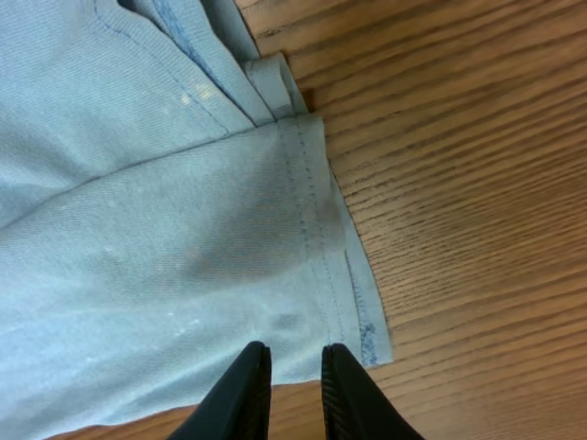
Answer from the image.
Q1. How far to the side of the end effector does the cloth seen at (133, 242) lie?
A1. My estimate is 6.6 cm to the left.

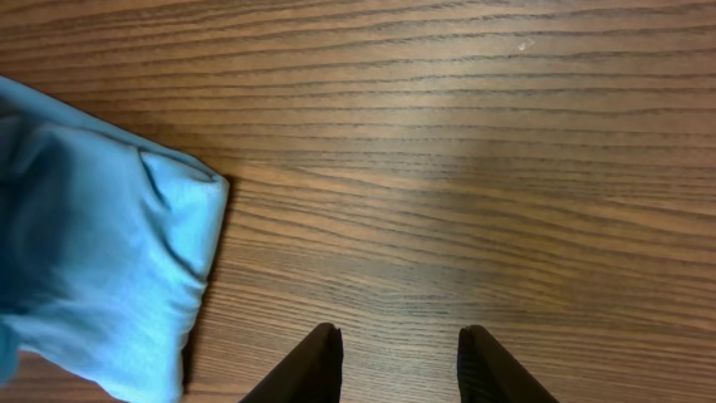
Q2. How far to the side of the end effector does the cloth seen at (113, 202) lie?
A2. My estimate is 17.9 cm to the left.

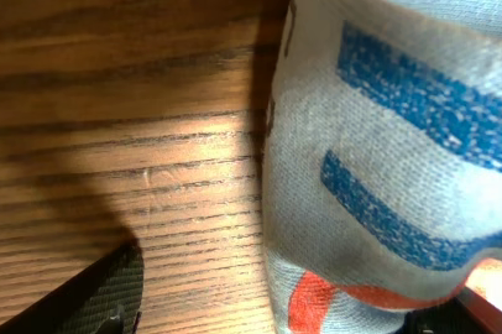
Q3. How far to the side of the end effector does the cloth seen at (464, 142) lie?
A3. My estimate is 2.4 cm to the right.

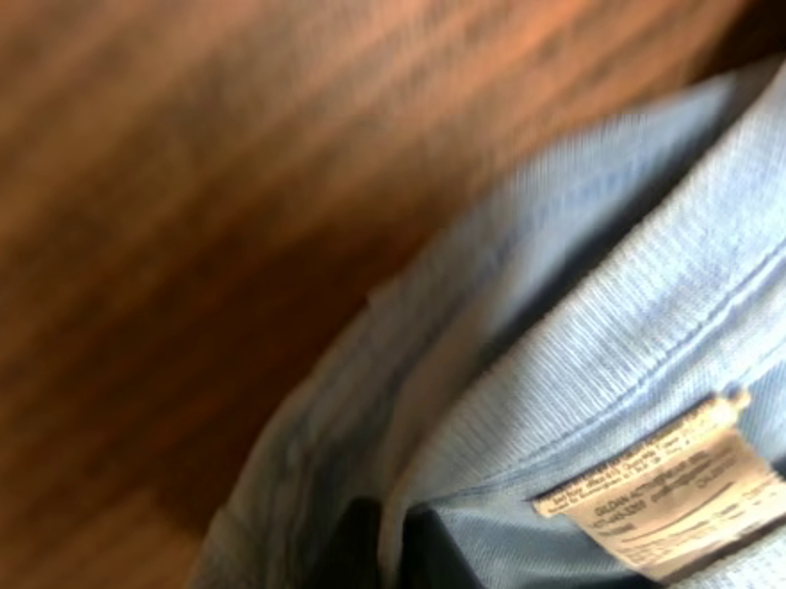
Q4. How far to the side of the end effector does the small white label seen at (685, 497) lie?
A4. My estimate is 5.4 cm to the right.

